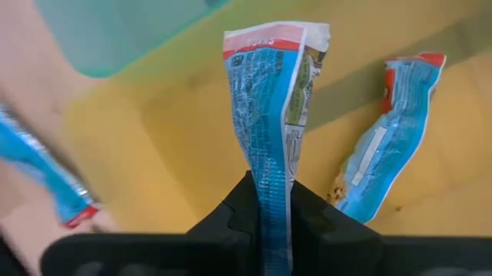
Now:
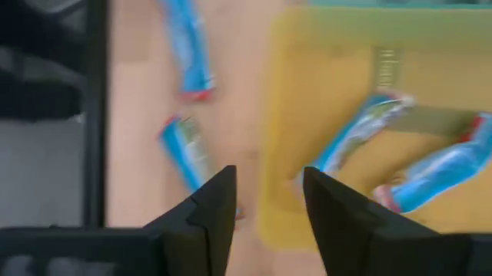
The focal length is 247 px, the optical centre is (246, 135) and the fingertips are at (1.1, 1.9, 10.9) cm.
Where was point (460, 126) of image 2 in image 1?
[378, 84]
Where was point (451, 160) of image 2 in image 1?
[384, 141]
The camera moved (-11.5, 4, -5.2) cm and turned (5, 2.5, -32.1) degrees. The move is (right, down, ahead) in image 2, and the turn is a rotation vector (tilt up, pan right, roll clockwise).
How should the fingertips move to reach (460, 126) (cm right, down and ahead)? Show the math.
Same point in image 1: (378, 84)
Lens distortion: small
Without the rotation = (378, 84) rotated by (-5, -2.5, 32.1) degrees = (366, 179)
Parallax in x = 366 - 460 = -94 px
Pixels from centre = 366 - 246 = 120 px
Depth = (focal length · move right - pixels from centre · move ahead) / parallax = (247 · (-11.5) - 120 · (-5.2)) / (-94) = (-2840.5 - (-624)) / (-94) = -2216.5 / (-94) = 23.6 cm
Right of the camera ≈ 20.9 cm
Down from the camera ≈ -0.8 cm
Offset = (right, down, depth) - fingertips = (20.9, -0.8, 23.6) - (1.1, 1.9, 10.9) = (19.8, -2.7, 12.7) cm
Would closing now pinch that exact spot? no
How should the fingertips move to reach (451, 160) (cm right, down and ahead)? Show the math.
Same point in image 1: (384, 141)
Lens distortion: small
Without the rotation = (384, 141) rotated by (-5, -2.5, 32.1) degrees = (343, 231)
Parallax in x = 343 - 451 = -108 px
Pixels from centre = 343 - 246 = 97 px
Depth = (focal length · move right - pixels from centre · move ahead) / parallax = (247 · (-11.5) - 97 · (-5.2)) / (-108) = (-2840.5 - (-504.4)) / (-108) = -2336.1 / (-108) = 21.6 cm
Right of the camera ≈ 18.3 cm
Down from the camera ≈ 2.3 cm
Offset = (right, down, depth) - fingertips = (18.3, 2.3, 21.6) - (1.1, 1.9, 10.9) = (17.2, 0.4, 10.7) cm
Would closing now pinch that exact spot? no
